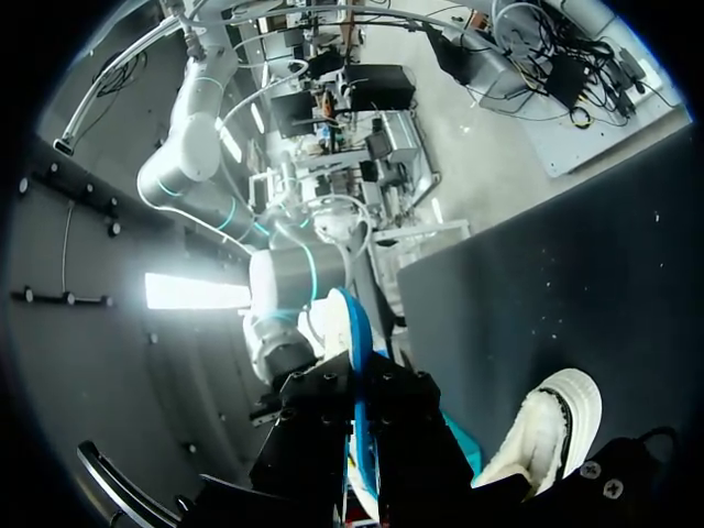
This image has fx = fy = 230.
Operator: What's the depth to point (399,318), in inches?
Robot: 52.2 inches
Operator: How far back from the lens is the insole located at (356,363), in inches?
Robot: 3.9 inches
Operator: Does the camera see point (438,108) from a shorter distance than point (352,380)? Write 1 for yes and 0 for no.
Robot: 0
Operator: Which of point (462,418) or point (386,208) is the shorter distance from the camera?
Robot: point (462,418)
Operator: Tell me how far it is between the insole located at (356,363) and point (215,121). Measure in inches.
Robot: 20.2 inches
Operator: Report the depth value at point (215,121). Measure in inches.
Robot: 13.1 inches
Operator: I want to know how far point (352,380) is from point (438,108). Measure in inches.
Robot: 71.6 inches
